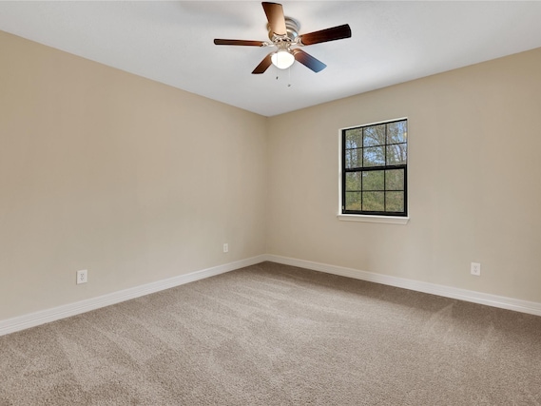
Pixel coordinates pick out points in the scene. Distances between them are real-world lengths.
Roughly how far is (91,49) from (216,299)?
2722 mm

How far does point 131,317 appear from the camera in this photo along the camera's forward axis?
2644mm

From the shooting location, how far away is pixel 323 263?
408 centimetres

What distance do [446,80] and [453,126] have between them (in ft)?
1.72

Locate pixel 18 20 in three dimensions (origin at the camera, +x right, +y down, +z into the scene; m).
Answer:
(-1.95, -1.41, 2.23)

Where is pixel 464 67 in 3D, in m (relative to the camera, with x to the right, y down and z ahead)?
(2.04, -1.43, 2.84)

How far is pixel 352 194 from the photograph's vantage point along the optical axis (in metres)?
3.88

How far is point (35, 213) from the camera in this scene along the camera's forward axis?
2515mm

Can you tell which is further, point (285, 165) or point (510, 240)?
point (285, 165)

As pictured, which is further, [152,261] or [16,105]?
[152,261]

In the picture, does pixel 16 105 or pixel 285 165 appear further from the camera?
pixel 285 165

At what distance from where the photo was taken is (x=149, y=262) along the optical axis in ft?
10.9

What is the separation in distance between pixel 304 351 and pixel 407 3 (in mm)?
2605

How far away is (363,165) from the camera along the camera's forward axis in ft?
12.3

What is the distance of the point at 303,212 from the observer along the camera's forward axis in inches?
170

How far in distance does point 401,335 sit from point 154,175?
302 cm

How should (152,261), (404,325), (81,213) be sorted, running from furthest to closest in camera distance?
(152,261)
(81,213)
(404,325)

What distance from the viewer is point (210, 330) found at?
2358 mm

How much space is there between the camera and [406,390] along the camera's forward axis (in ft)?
5.20

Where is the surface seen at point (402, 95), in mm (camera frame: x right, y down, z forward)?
(1599, -1296, 3291)

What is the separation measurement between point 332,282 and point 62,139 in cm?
330

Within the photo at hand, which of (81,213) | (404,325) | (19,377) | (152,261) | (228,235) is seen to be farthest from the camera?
(228,235)

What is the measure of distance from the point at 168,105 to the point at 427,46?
2.85m
